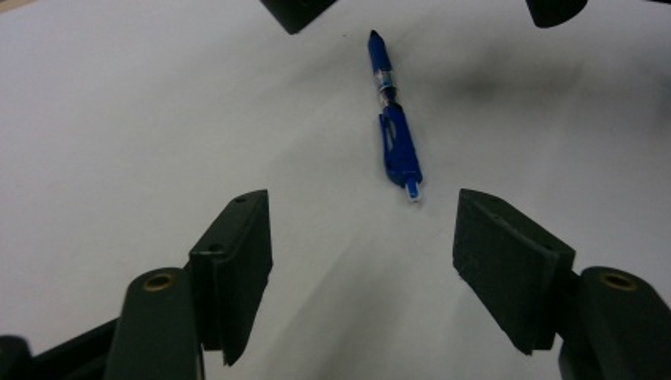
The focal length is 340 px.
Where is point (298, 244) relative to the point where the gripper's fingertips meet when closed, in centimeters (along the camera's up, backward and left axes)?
(-1.6, -3.5, 2.5)

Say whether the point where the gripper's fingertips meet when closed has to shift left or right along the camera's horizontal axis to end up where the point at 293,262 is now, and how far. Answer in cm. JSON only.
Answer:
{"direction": "left", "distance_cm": 2.7}

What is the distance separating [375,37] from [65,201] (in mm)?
209

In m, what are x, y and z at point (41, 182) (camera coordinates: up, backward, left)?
(0.004, -0.174, 0.150)

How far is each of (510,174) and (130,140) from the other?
20.6 centimetres

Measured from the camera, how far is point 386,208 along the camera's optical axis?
0.160m

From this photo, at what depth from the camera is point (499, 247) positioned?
83 millimetres

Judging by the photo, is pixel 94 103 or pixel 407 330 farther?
pixel 94 103

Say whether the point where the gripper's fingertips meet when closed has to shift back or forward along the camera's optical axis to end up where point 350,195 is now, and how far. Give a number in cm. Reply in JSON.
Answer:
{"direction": "forward", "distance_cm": 5.1}

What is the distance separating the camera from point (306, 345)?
123 mm

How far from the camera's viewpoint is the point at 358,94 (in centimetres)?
21.5

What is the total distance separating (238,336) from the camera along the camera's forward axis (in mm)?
74

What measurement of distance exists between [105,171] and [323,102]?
12.6 centimetres

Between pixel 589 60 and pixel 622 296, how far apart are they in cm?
24.0

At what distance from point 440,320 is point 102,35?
31.7 cm

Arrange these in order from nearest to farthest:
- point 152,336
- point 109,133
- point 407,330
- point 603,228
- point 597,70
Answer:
point 152,336 < point 407,330 < point 603,228 < point 109,133 < point 597,70

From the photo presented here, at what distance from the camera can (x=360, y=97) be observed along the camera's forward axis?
21.4 cm

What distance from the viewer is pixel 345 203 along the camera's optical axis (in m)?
0.162

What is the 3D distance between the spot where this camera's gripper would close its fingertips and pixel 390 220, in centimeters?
4.5

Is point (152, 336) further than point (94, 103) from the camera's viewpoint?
No

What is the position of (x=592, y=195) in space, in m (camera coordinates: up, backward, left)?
(-0.002, -0.162, -0.122)

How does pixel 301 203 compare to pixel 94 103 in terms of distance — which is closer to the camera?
pixel 301 203

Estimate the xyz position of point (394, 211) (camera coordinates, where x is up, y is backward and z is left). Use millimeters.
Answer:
(-10, -158, -27)

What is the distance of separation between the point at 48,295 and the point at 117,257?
1.07 inches

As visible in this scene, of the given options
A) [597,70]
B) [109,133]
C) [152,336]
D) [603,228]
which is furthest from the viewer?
[597,70]

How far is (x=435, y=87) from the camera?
0.218 m

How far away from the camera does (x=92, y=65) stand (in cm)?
24.3
